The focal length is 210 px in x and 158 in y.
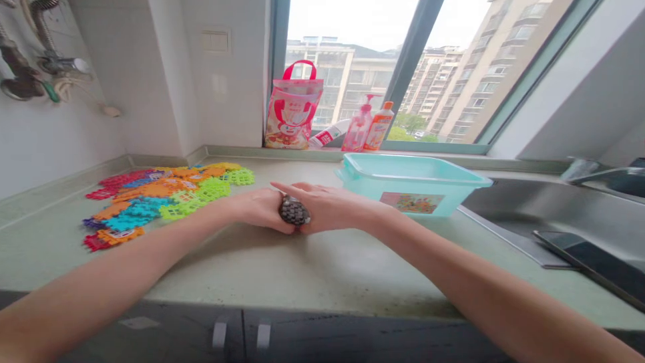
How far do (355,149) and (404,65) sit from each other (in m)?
0.372

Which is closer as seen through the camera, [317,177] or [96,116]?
[96,116]

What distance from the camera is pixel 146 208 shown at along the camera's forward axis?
0.322 m

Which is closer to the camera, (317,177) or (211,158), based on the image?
(211,158)

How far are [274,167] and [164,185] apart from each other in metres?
0.451

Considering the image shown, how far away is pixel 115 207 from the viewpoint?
0.298 meters

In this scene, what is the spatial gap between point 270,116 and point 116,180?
1.657 ft

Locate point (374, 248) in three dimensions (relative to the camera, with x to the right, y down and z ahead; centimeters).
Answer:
(8.1, 14.3, 36.8)

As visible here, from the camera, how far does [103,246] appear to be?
24.6 cm

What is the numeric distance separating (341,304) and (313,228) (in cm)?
11.9

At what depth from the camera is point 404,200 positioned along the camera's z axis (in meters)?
0.457

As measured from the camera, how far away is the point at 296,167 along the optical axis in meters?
0.834

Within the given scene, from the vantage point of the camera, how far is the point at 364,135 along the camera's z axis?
2.594ft

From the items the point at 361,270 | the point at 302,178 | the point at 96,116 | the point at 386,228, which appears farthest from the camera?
the point at 302,178

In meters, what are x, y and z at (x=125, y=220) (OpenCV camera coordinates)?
(-0.335, 0.089, 0.288)

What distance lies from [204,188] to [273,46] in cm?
63.6

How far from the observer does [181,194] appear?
0.387m

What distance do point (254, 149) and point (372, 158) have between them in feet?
1.389

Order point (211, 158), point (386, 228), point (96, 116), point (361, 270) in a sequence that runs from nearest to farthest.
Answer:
point (386, 228)
point (361, 270)
point (96, 116)
point (211, 158)

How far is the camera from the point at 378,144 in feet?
2.733

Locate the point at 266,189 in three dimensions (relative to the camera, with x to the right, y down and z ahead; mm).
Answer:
(-102, 19, 368)

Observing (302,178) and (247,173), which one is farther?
(302,178)

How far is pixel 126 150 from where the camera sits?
0.496m
